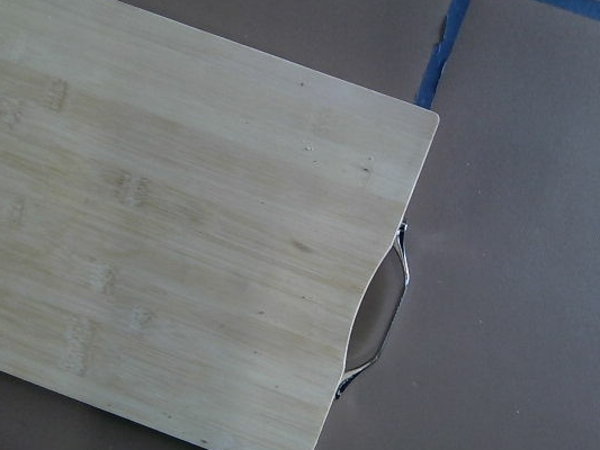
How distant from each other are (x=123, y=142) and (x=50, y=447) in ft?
0.682

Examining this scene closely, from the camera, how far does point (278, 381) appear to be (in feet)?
1.038

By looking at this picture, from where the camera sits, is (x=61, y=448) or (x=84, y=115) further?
(x=61, y=448)

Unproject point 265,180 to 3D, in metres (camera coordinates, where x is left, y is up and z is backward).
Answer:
(0.021, 0.026, -0.310)

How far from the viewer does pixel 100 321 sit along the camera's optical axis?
1.046 ft

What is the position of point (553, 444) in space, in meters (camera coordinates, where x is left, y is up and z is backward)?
(-0.159, -0.138, -0.324)

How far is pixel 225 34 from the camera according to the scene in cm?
31.7

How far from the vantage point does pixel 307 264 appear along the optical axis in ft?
1.020

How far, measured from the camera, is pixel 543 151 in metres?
0.313

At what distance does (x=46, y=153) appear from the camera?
31.5 centimetres

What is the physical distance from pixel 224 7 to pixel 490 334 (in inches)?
10.13

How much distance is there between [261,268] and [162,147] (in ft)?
0.306

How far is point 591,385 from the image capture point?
0.320 meters

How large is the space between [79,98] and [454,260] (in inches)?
9.72

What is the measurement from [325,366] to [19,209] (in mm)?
210

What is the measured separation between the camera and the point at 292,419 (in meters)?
0.318

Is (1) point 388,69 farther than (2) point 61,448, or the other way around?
(2) point 61,448

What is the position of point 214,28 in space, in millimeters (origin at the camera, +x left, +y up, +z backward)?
(52, 119, -317)

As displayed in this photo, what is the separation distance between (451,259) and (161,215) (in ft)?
0.586

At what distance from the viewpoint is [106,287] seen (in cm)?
31.7
